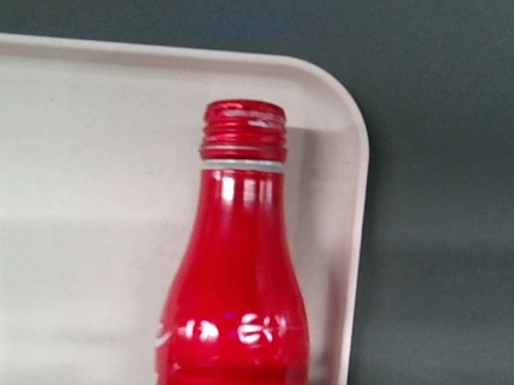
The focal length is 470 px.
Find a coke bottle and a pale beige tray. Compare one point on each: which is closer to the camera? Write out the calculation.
Coke bottle: at (237, 317), depth: about 13.9 cm
Pale beige tray: at (37, 196), depth: about 18.4 cm
Depths: 13.9 < 18.4
Closer to the camera: coke bottle
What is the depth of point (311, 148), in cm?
18.3
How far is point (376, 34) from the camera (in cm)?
18.0
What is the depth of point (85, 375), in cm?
19.0
